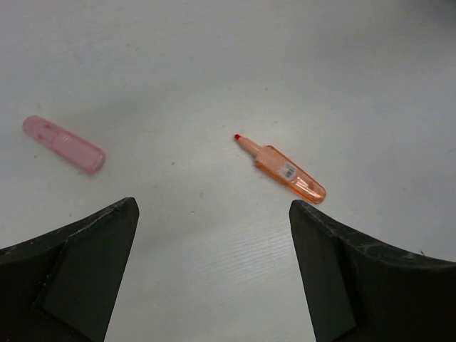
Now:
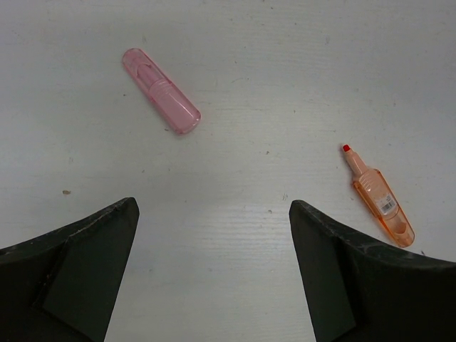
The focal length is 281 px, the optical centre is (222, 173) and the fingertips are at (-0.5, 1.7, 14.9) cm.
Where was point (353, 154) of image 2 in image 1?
[244, 139]
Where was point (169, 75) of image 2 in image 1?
[67, 128]
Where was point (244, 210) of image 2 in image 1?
[169, 219]
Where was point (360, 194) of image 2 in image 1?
[265, 171]
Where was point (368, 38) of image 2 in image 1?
[224, 45]
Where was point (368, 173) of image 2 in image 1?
[263, 151]
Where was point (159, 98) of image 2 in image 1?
[63, 148]
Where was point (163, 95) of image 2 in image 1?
[65, 145]
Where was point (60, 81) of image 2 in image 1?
out of view
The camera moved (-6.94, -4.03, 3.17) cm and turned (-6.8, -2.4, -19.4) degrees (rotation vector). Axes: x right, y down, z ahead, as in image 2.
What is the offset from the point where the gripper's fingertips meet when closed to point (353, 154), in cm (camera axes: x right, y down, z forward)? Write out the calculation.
In image 1: (244, 139)
Lens distortion: small
With the camera's turn undone = (244, 139) rotated by (6.8, 2.4, 19.4) degrees = (272, 116)
Parallax in x = 272 - 353 = -81 px
Pixels from centre = 272 - 222 = 50 px
Depth = (focal length × move right - pixels from centre × move ahead) / parallax = (281 × (-6.94) - 50 × 3.17) / (-81) = (-1950.14 - 158.5) / (-81) = -2108.64 / (-81) = 26.0 cm
Right of the camera = (x - centre x) × depth / focal length = (353 - 222) × 26.0 / 281 = 12.1 cm
Down from the camera = (y - centre y) × depth / focal length = (154 - 173) × 26.0 / 281 = -1.8 cm
Offset = (right, down, depth) - fingertips = (12.1, -1.8, 26.0) - (-0.5, 1.7, 14.9) = (12.6, -3.5, 11.1) cm
Is that point where the fingertips would close? no
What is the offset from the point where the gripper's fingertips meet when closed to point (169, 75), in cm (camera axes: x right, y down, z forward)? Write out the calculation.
In image 1: (67, 128)
Lens distortion: small
With the camera's turn undone = (67, 128) rotated by (6.8, 2.4, 19.4) degrees = (106, 46)
Parallax in x = 106 - 169 = -63 px
Pixels from centre = 106 - 222 = -116 px
Depth = (focal length × move right - pixels from centre × move ahead) / parallax = (281 × (-6.94) - (-116) × 3.17) / (-63) = (-1950.14 - (-367.72)) / (-63) = -1582.42 / (-63) = 25.1 cm
Right of the camera = (x - centre x) × depth / focal length = (169 - 222) × 25.1 / 281 = -4.7 cm
Down from the camera = (y - centre y) × depth / focal length = (75 - 173) × 25.1 / 281 = -8.8 cm
Offset = (right, down, depth) - fingertips = (-4.7, -8.8, 25.1) - (-0.5, 1.7, 14.9) = (-4.2, -10.5, 10.2) cm
Is that point where the fingertips would close? no
